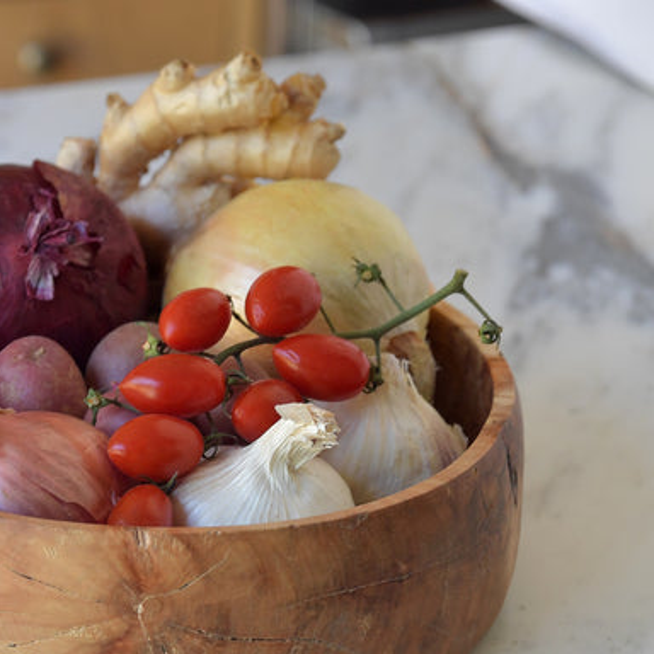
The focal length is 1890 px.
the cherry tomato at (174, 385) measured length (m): 0.03
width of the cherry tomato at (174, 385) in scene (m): 0.02
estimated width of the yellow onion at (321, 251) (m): 0.09
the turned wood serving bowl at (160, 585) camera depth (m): 0.55
